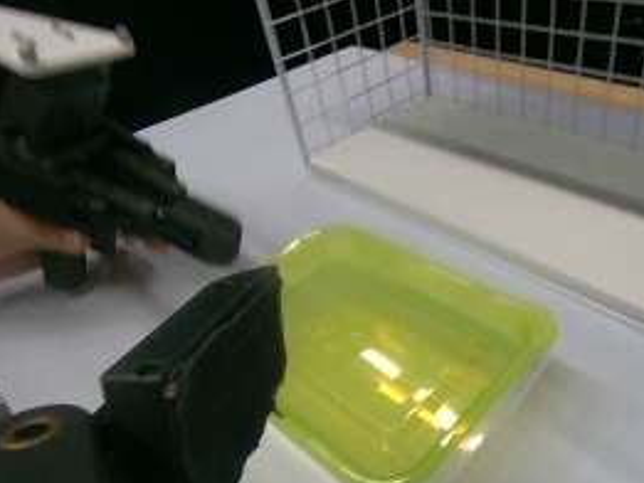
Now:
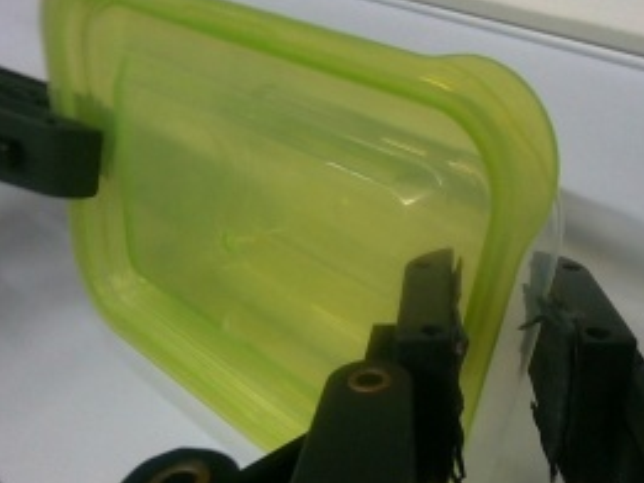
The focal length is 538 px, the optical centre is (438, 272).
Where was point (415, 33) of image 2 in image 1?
[438, 251]
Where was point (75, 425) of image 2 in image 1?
hidden
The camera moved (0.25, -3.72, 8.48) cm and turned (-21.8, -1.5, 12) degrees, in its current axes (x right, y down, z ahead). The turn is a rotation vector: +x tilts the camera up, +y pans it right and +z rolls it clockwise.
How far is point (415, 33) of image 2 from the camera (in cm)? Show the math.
Match in image 1: (438, 251)
Lens distortion: small
Without the rotation = (438, 251) rotated by (21.8, 1.5, -12) degrees = (425, 33)
Disparity in x = 425 - 415 = 10 px
Pixels from centre = 425 - 438 = -13 px
Depth = (focal length * move right - pixels from centre * move ahead) / disparity = (538 * 0.25 - (-13) * 8.48) / 10 = (134.5 - (-110.24)) / 10 = 244.74 / 10 = 24.5 cm
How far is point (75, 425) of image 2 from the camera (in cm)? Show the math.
Match in image 1: hidden, so can't triangulate
Depth ~ 19.6 cm
